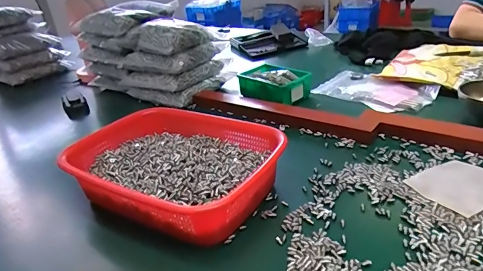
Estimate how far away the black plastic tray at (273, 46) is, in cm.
120.1
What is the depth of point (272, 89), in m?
0.767
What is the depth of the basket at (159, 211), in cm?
50.1
